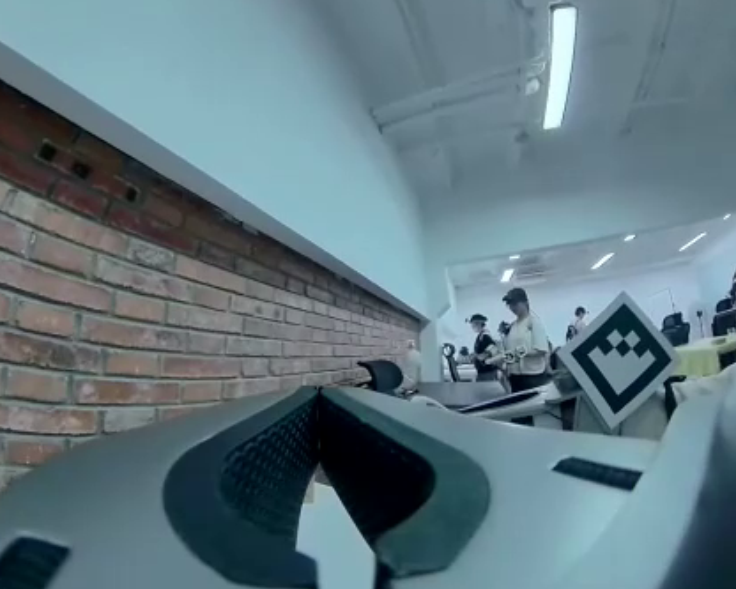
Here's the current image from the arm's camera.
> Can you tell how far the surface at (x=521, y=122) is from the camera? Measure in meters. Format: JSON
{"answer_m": 2.284}
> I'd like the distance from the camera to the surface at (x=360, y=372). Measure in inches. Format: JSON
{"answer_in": 60.2}
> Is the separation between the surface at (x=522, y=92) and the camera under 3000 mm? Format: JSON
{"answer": true}
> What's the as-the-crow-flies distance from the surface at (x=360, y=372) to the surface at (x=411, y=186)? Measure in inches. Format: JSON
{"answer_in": 95.1}
